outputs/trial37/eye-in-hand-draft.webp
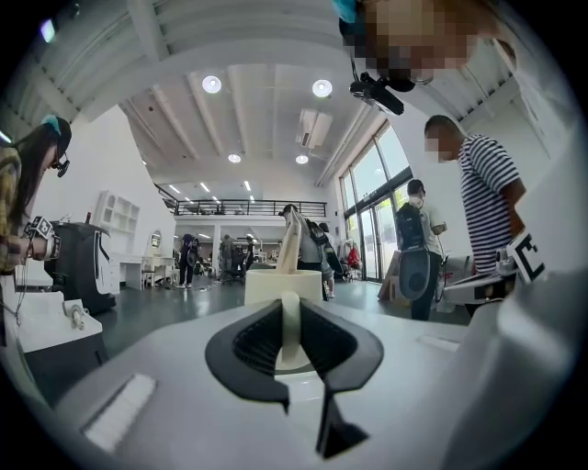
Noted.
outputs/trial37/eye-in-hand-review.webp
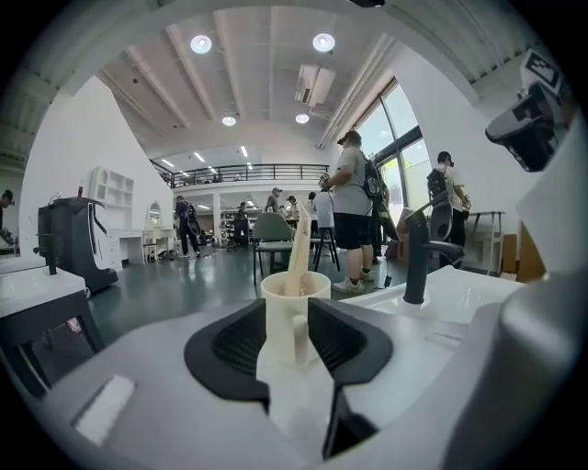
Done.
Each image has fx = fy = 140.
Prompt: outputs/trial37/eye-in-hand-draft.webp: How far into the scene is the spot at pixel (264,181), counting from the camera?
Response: About 7.00m

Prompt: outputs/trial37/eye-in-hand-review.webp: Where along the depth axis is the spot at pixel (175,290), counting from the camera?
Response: About 1.25m

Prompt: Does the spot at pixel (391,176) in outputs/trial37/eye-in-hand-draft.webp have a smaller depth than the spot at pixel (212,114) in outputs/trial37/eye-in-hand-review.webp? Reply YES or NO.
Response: YES

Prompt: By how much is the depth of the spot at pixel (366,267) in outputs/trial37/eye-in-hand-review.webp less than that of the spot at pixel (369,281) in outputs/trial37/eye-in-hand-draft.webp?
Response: 2.52m

